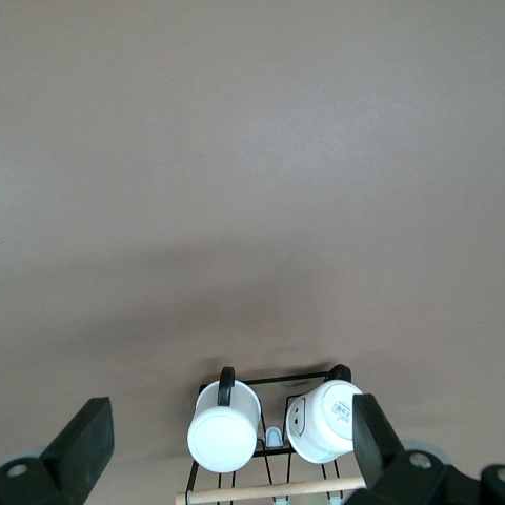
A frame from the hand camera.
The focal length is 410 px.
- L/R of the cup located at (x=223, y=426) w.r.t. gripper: Left.
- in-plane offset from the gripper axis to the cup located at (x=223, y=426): Left by 31 mm, then down by 187 mm.
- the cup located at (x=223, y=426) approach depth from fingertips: 310 mm.
